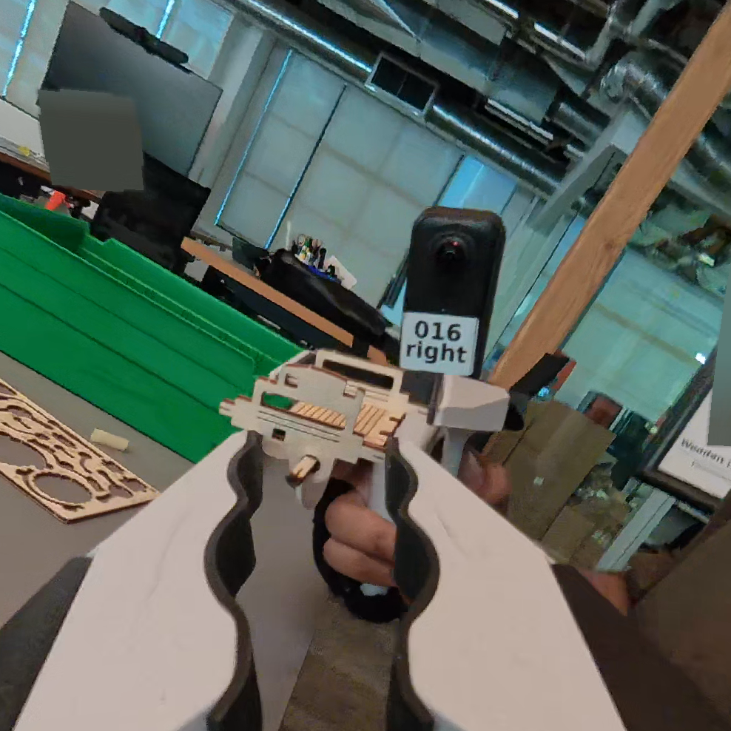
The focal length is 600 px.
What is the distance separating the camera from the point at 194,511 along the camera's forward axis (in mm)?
99

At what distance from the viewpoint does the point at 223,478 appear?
0.357 ft

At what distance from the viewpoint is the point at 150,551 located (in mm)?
88

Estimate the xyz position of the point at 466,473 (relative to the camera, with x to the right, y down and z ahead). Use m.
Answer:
(0.039, 0.047, 0.238)

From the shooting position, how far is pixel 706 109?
107.89 inches

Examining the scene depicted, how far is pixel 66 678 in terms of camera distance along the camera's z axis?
0.212 feet

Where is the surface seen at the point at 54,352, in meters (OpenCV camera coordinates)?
(-0.252, -0.002, 0.479)

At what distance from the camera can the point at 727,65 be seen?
273.5 cm

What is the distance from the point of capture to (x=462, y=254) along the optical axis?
1.017 ft

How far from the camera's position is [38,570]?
257 mm

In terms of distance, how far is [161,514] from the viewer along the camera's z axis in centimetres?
9.8
